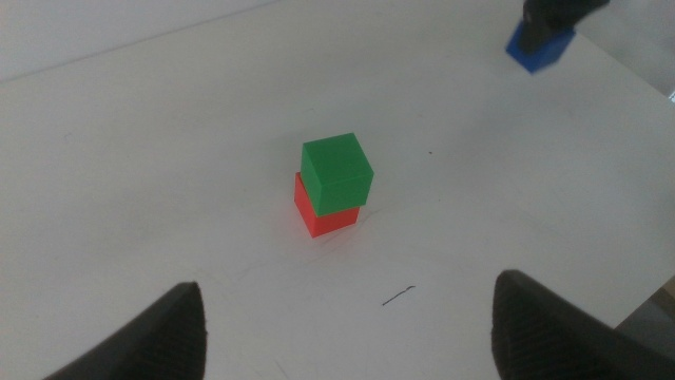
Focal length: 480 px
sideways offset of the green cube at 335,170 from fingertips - 0.5 cm left
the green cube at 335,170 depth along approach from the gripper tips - 30.0 cm
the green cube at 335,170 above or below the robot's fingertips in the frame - above
